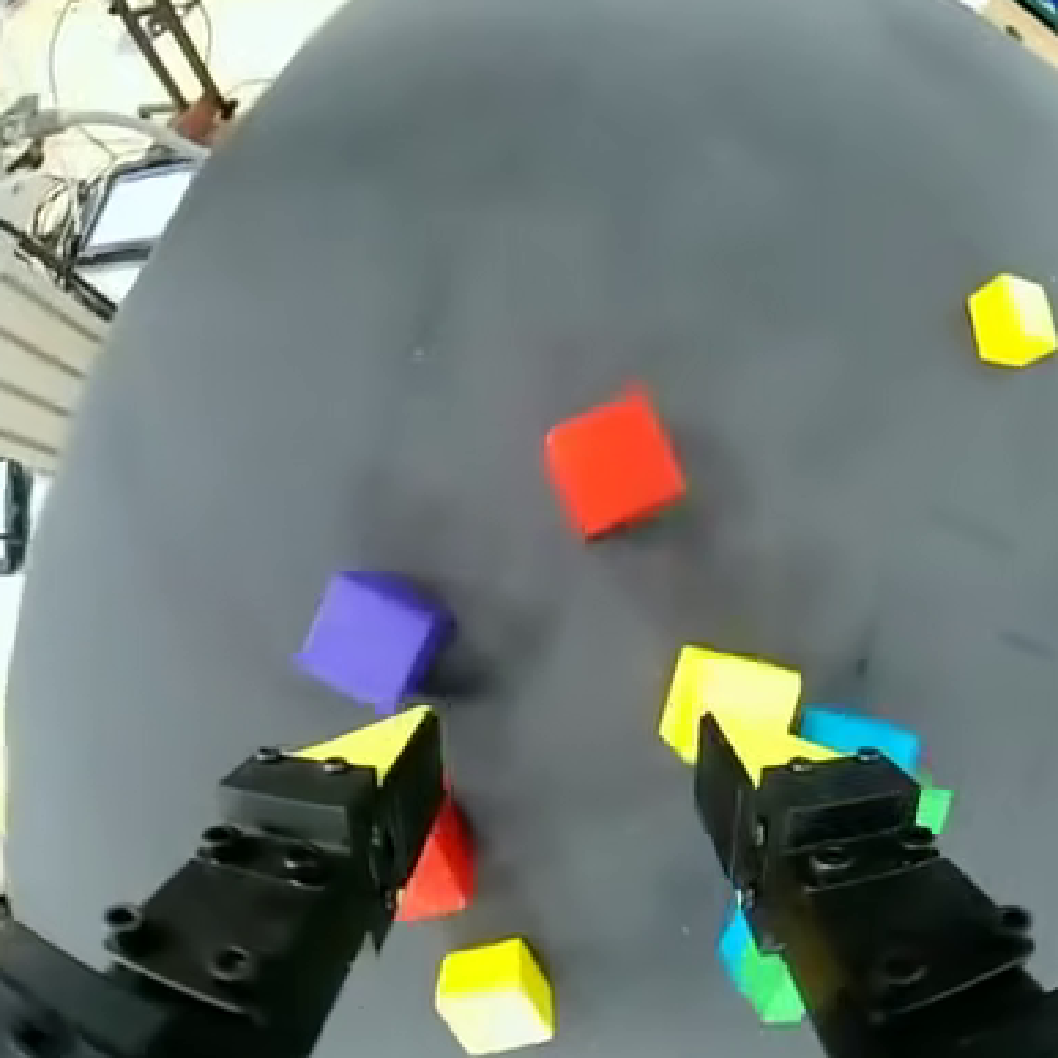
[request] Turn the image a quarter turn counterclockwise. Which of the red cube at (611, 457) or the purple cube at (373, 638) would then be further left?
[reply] the red cube
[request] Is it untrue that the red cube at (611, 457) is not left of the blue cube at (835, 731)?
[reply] yes
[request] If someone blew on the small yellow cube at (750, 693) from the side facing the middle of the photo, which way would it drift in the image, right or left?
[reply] right
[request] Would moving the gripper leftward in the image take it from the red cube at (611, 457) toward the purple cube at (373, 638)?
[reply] yes
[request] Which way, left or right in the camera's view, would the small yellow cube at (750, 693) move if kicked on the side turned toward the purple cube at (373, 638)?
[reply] right
